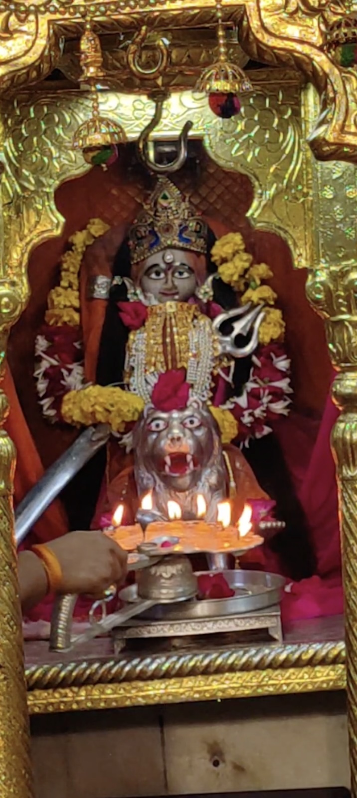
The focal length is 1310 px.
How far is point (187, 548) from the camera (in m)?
2.525
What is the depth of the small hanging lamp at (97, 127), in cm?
212.5
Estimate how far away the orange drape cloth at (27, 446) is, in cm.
285.0
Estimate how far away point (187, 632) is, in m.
2.590
